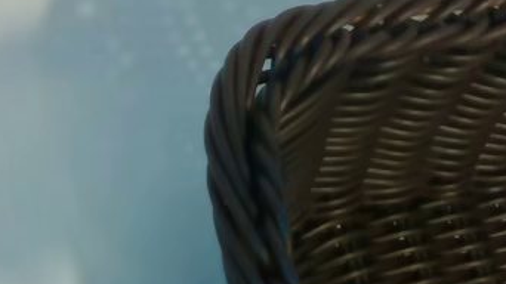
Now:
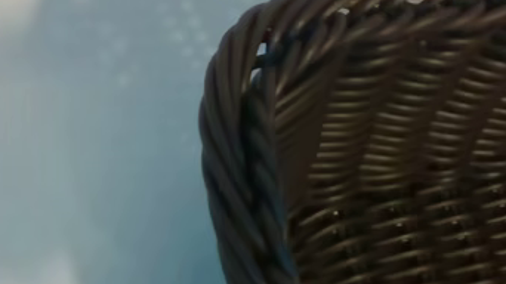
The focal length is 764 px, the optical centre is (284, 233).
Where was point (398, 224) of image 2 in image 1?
[401, 237]
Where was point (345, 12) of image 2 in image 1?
[349, 29]
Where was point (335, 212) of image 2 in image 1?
[338, 225]
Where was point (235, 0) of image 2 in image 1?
[240, 16]
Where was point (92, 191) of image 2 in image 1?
[97, 203]
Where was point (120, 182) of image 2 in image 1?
[125, 194]
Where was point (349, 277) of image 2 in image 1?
out of view
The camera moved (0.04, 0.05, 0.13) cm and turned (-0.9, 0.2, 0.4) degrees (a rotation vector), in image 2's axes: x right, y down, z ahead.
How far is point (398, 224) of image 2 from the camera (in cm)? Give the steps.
In image 1: (401, 237)
Lens distortion: small
Without the rotation = (401, 237) rotated by (0.9, -0.2, -0.4) degrees = (398, 224)
Disparity in x = 398 - 398 = 0 px, too small to triangulate
Depth: about 31.2 cm
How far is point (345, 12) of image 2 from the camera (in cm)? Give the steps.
In image 1: (349, 29)
Lens distortion: small
Without the rotation = (349, 29) rotated by (0.9, -0.2, -0.4) degrees = (345, 16)
Disparity in y = 16 - 12 = 4 px, too small to triangulate
Depth: about 22.2 cm
